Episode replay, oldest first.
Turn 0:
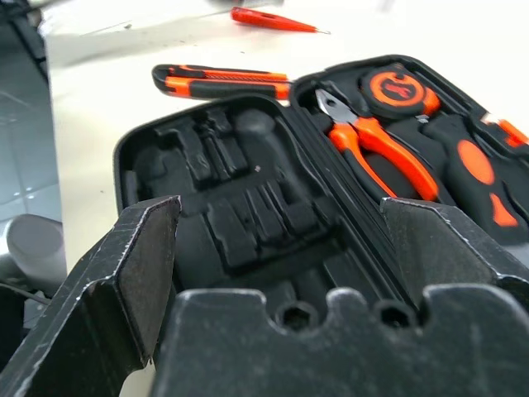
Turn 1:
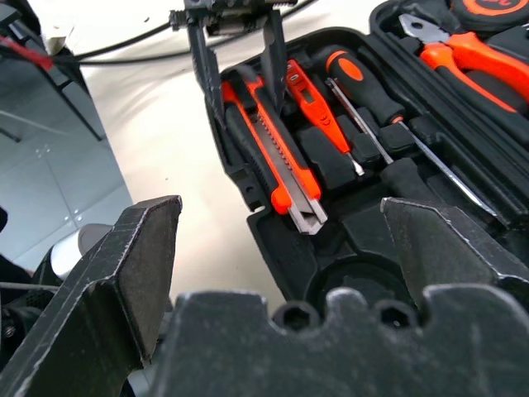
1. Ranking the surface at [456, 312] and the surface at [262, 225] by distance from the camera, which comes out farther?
surface at [262, 225]
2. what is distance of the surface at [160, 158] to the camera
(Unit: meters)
0.265
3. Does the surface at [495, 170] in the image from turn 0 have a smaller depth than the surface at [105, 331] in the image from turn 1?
No.
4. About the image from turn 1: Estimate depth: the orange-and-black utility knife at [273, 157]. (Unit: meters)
0.204
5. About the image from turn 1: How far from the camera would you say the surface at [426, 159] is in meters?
0.201
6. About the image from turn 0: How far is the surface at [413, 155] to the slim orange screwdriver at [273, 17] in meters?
0.246
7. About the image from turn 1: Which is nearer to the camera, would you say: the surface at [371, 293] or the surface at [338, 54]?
surface at [371, 293]
